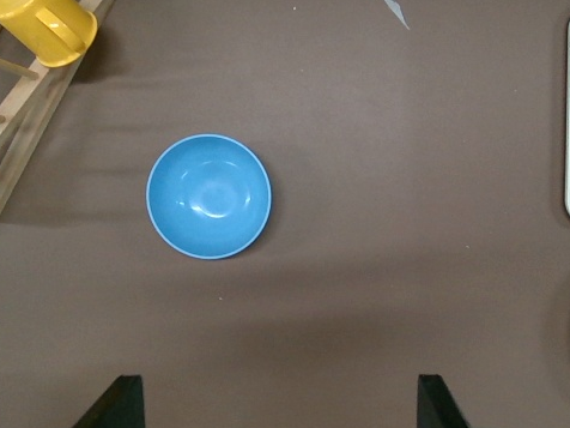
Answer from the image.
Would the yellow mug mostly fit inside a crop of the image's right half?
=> no
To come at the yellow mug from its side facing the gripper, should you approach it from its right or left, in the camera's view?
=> right
